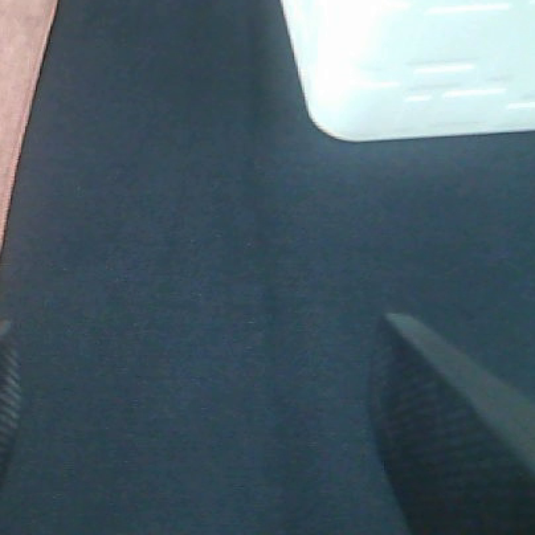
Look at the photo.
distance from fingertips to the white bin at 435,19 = 30.7 centimetres.
